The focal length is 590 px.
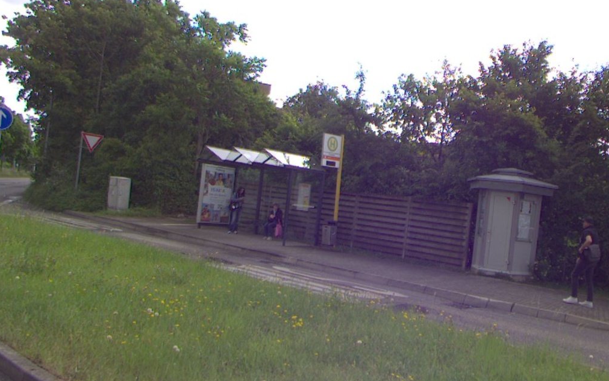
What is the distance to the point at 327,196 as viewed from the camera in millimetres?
19821

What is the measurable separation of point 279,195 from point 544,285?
10319 millimetres

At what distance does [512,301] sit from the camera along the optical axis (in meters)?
11.3

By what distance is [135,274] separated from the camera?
29.3 ft

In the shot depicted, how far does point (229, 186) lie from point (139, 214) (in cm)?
455

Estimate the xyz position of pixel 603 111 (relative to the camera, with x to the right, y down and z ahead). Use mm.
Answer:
(9130, -2353, 17123)

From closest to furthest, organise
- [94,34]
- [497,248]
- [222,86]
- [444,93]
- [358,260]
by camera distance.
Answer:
[497,248] < [358,260] < [444,93] < [222,86] < [94,34]

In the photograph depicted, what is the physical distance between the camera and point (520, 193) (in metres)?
14.5

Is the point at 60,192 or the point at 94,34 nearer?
the point at 60,192

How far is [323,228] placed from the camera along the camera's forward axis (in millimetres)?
19863

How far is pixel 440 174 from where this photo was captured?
17013 mm

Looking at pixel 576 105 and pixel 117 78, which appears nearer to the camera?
pixel 576 105

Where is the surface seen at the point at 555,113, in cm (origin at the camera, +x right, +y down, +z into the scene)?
(745, -224, 1689)

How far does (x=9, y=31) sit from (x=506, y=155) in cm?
3030

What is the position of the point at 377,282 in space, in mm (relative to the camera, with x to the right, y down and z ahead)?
(1644, 1985, 13206)

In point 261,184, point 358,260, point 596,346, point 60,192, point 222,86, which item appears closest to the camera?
point 596,346

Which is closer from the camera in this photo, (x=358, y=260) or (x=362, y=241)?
(x=358, y=260)

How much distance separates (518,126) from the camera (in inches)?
633

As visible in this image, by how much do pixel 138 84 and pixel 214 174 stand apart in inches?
534

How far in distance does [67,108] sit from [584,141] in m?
28.0

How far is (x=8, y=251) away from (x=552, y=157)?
12.6 m

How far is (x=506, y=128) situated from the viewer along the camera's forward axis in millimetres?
16305

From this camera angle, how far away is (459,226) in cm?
1609
